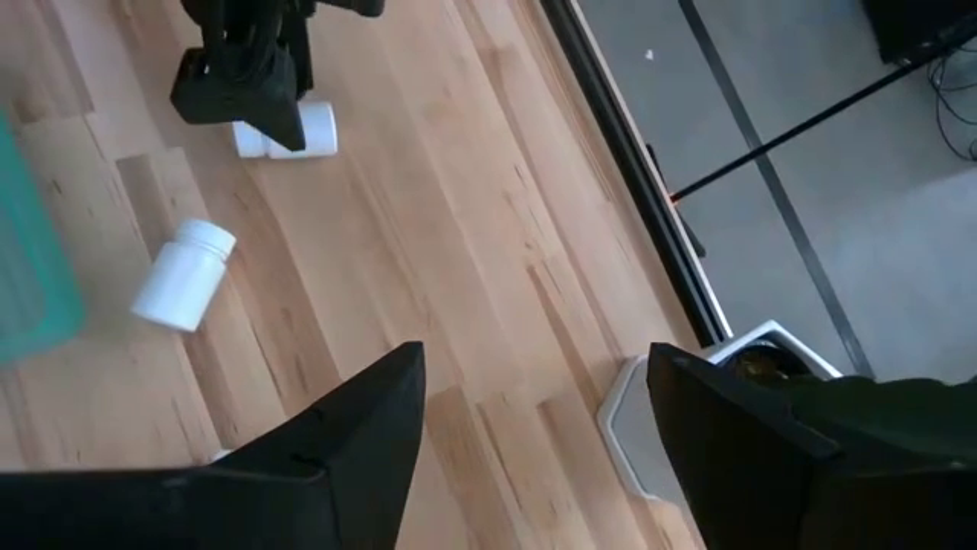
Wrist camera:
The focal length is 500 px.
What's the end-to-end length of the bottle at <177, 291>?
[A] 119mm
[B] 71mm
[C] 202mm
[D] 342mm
B
